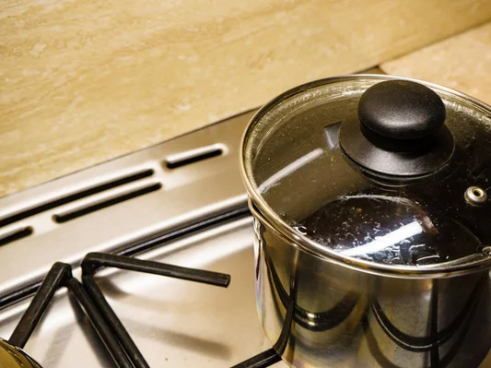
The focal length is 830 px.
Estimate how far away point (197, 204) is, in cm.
61.2
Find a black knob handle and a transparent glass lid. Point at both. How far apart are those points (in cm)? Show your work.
Black knob handle: pixel (398, 131), depth ≈ 43.4 cm
Transparent glass lid: pixel (392, 206), depth ≈ 44.5 cm
Offset in the image plane ≈ 3.9 cm
Depth offset = 44.5 − 43.4 = 1.1 cm
Distance = √(offset in the image plane² + depth offset²) = √(3.9² + 1.1²) = 4.1 cm
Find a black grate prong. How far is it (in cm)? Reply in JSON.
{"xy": [151, 267], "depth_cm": 53.0}
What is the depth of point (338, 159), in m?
0.469
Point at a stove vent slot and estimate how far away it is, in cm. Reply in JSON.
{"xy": [105, 200], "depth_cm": 61.0}
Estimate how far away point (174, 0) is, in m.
0.582
